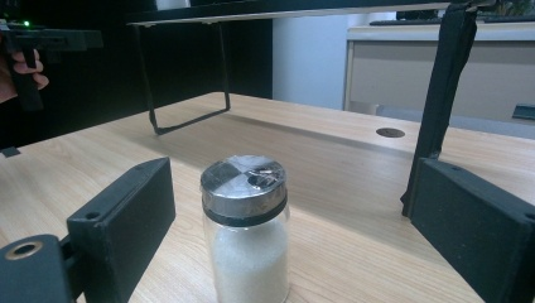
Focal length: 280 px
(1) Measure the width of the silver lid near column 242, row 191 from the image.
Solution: around 6.0 centimeters
